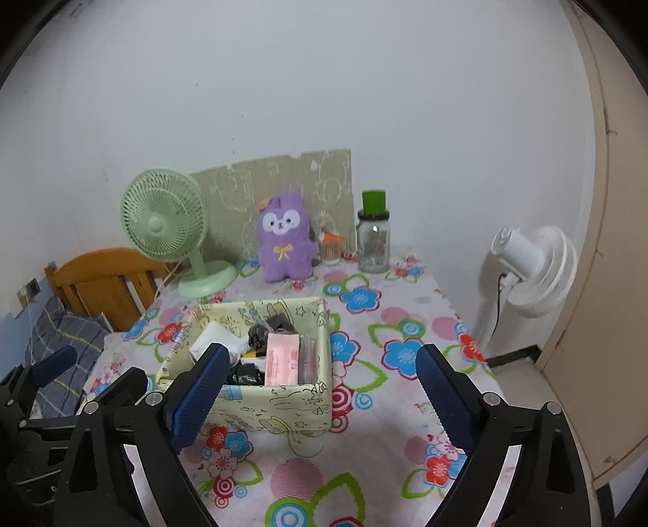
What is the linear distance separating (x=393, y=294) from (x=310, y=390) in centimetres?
33.3

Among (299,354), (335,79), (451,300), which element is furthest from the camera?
(451,300)

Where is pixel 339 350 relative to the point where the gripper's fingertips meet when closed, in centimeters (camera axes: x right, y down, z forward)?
(2.7, 7.7, 25.3)

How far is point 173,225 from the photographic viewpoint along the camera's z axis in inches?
17.00

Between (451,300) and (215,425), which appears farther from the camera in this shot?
(451,300)

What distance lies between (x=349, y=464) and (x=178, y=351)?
0.816ft

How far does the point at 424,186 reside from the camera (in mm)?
612

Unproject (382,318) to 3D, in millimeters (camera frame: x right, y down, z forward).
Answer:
(109, 72, 439)

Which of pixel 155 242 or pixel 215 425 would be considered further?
pixel 155 242

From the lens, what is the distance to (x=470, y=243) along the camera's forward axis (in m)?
0.691

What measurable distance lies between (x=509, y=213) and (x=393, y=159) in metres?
0.448

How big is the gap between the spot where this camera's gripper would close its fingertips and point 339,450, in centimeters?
19.3

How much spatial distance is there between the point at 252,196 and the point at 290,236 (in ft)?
0.593

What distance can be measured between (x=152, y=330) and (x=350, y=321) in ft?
1.415

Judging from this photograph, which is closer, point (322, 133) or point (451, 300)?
point (322, 133)

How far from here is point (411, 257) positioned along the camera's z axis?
63.5cm

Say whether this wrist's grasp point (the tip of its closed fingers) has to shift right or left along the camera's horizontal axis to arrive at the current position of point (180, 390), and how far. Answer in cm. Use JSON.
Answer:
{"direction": "left", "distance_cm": 5.1}

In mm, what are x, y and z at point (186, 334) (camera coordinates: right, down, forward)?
(-185, 78, 301)

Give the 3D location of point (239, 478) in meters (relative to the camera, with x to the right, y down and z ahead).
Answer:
(-0.094, 0.228, 0.205)

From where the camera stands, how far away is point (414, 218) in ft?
2.161

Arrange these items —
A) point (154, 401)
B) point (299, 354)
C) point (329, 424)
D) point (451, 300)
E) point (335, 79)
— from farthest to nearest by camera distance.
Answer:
1. point (451, 300)
2. point (335, 79)
3. point (299, 354)
4. point (329, 424)
5. point (154, 401)

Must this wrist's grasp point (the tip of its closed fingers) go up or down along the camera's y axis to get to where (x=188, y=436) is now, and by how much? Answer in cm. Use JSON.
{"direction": "down", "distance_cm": 1.7}

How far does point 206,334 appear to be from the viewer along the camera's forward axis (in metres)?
0.322

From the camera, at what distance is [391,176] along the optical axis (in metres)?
0.603

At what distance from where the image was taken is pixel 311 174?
60.4 centimetres

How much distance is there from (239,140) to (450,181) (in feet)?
1.923

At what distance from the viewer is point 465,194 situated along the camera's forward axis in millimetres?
615
